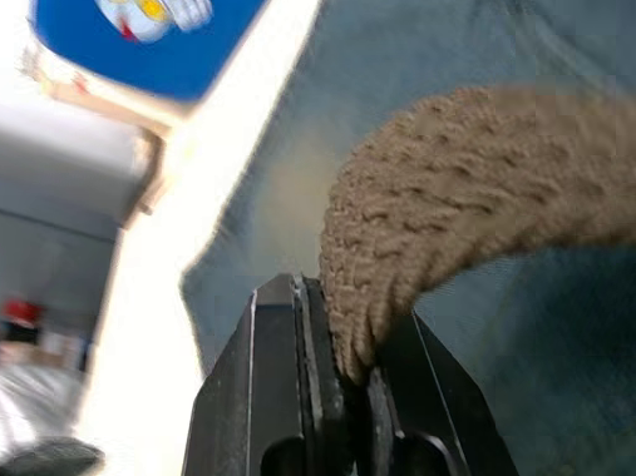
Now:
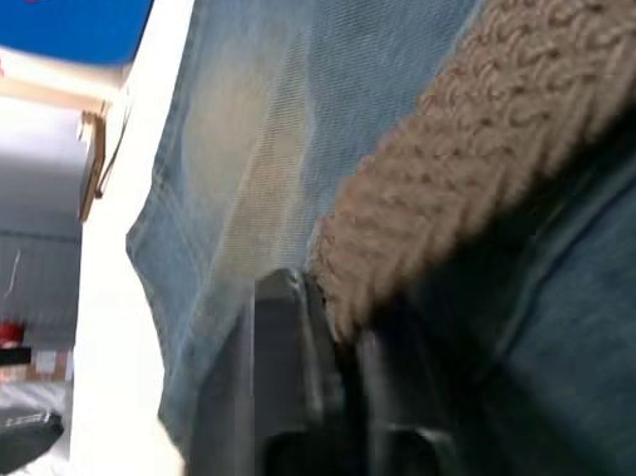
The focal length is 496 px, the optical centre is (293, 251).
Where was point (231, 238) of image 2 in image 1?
hidden
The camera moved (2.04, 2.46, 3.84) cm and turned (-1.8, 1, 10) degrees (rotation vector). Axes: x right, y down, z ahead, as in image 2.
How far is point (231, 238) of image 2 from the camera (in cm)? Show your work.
Match in image 1: hidden, so can't triangulate
Estimated depth ≈ 18.8 cm
